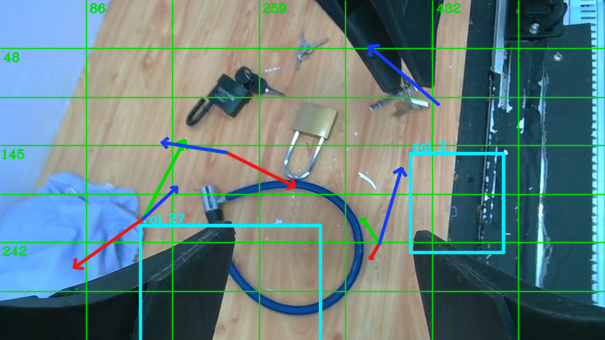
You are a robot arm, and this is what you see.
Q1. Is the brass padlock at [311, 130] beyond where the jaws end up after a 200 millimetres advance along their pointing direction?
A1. yes

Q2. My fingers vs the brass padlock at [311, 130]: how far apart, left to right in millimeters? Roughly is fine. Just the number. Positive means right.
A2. -24

